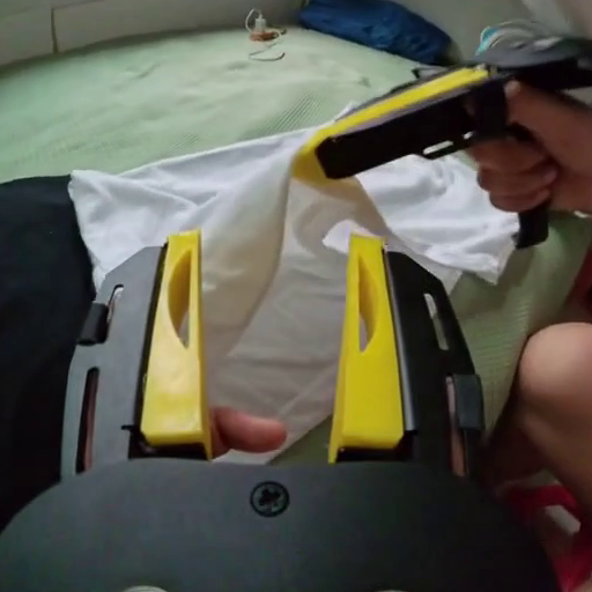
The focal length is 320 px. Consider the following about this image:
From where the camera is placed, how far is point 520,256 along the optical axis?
1.590 ft

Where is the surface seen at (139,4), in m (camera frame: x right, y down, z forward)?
(-0.823, -1.520, 1.137)

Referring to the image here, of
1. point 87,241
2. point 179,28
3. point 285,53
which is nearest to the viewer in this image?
point 87,241

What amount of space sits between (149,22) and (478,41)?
175.1cm

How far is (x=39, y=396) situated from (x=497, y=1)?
6.657 feet

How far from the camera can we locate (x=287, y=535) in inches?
1.84

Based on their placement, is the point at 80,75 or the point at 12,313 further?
the point at 80,75

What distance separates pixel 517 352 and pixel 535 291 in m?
0.131

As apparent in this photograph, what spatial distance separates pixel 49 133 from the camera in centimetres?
53.1

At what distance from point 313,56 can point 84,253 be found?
1.245m

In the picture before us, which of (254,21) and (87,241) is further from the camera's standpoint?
(254,21)

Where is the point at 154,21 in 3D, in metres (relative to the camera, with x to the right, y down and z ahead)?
(-0.767, -1.476, 1.253)

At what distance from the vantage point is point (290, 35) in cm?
136.2

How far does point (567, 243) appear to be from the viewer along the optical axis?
0.551 m

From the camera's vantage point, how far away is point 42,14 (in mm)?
874

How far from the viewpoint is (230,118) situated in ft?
2.064

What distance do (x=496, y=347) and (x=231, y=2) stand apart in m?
2.174

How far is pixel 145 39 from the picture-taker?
116.9cm

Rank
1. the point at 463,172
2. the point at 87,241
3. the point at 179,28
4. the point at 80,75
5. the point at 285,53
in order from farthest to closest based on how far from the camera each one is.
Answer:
the point at 179,28 > the point at 285,53 > the point at 80,75 > the point at 463,172 > the point at 87,241

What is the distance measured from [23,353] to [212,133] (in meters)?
0.518

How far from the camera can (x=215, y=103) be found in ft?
2.240

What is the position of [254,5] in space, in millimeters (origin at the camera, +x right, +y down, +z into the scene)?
(-235, -1790, 1491)

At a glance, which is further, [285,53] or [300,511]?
[285,53]
